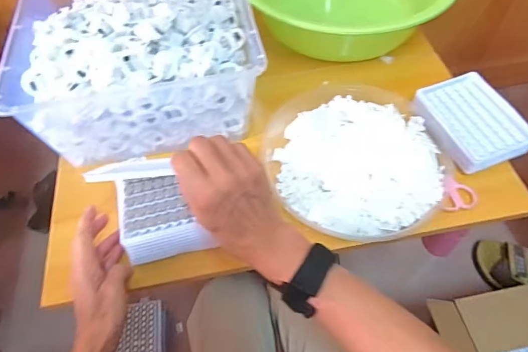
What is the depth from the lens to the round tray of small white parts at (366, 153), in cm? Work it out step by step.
Edge pixels: (264, 162), (442, 164)
Physical size across the view ≈ 23.7 cm
Apparent size = √((442 - 264)² + (164 - 162)²) = 178 px
Focal length ≈ 400 px
Distance from the camera = focal length · physical size / apparent size = 400 · 23.7 / 178 = 53.3 cm
